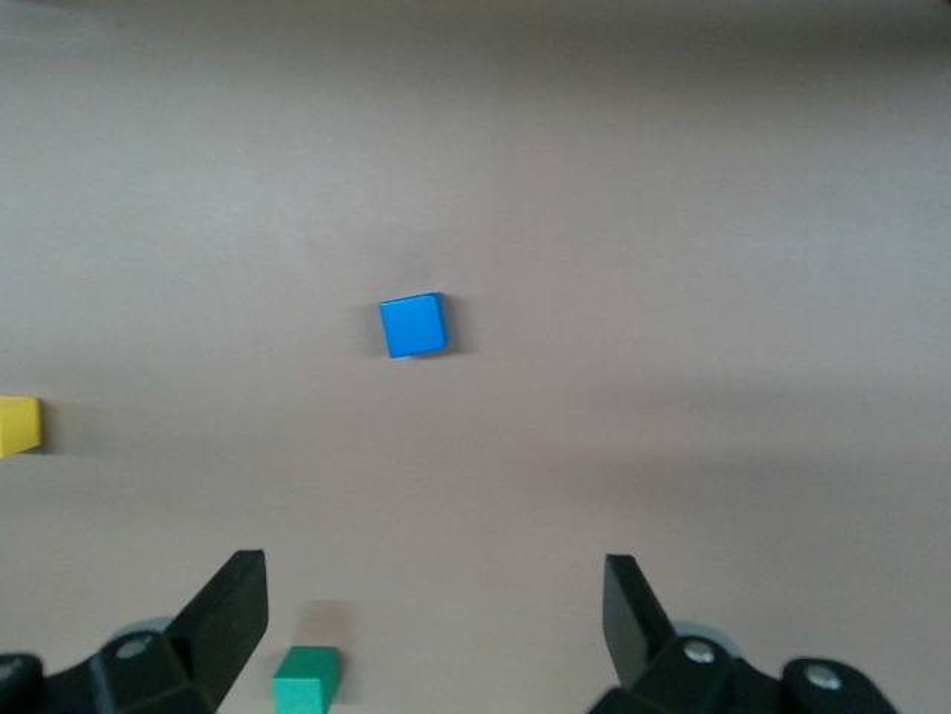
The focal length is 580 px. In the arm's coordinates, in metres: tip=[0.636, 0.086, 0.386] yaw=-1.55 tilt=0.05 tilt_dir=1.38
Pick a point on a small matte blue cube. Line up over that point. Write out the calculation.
Small matte blue cube: pixel (413, 320)
Going straight down, the gripper lands at: (484, 378)
Gap right in the image ≈ -0.059 m
Gap up in the image ≈ 0.058 m
Image right, in the arm's axes = (cos(yaw), sin(yaw)) = (cos(-1.55), sin(-1.55)) = (0.021, -1.000)
Image up, in the arm's axes = (-sin(yaw), cos(yaw)) = (1.000, 0.021)
Move = gap right × image right + gap up × image up = -0.059 × (0.021, -1.000) + 0.058 × (1.000, 0.021) = (0.057, 0.060) m
Goal = tip + move = (0.636, 0.086) + (0.057, 0.060) = (0.693, 0.146) m
Distance to move = √(0.057² + 0.060²) = 0.083 m
Lined up before moving (within 0.02 m)? 0.083 ≥ 0.02, so no
